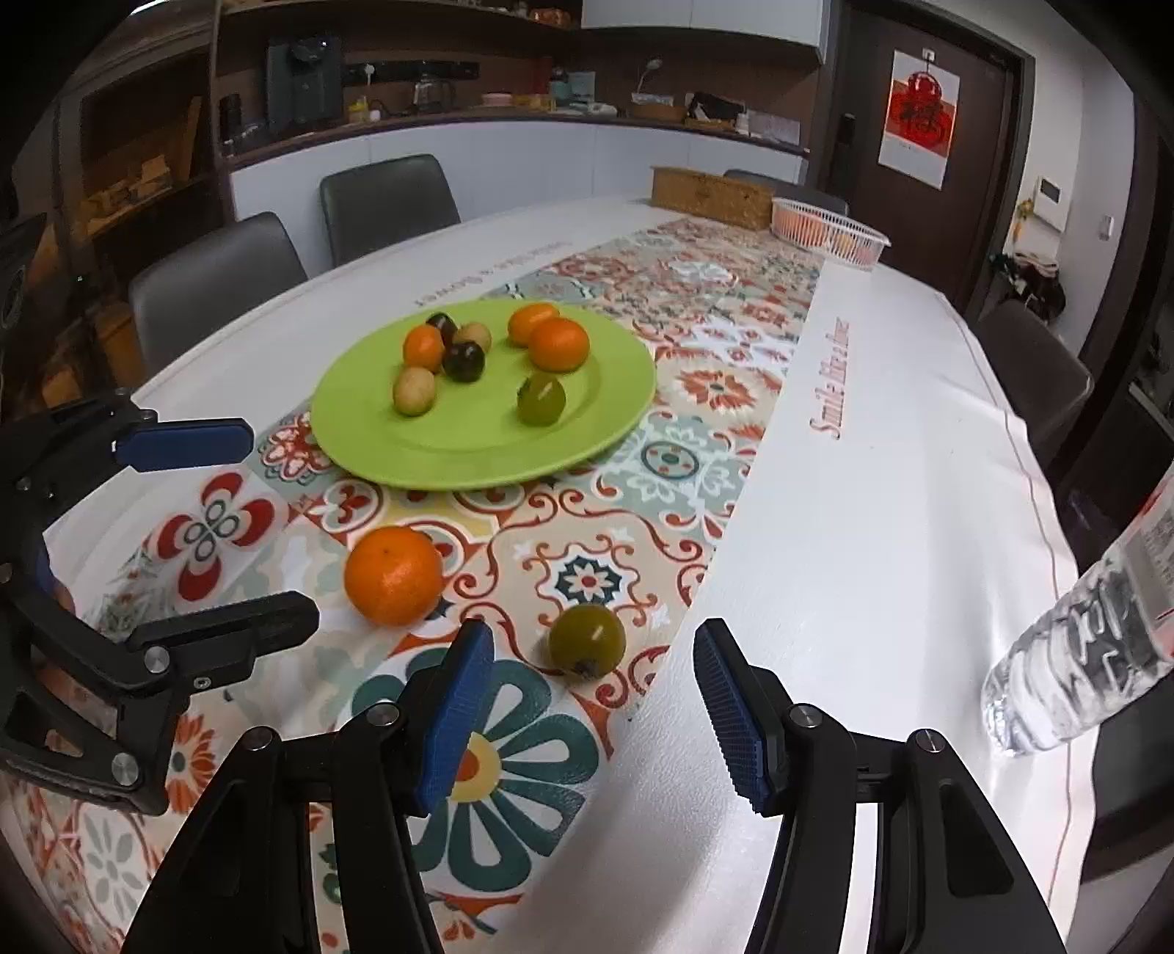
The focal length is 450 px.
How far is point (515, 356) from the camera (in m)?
0.30
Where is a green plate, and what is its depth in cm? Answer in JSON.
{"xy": [470, 442], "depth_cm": 23.7}
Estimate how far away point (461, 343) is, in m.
0.27
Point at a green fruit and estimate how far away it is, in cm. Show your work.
Location: (585, 641)
Edge pixels: (548, 641), (625, 641)
Apparent size = 625 - 548 = 77 px
Actual size ≈ 2.7 cm
Depth = focal length · actual size / apparent size = 450 · 2.7 / 77 = 15.8 cm
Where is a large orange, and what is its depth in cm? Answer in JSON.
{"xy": [393, 581], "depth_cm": 14.9}
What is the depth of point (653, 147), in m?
1.44
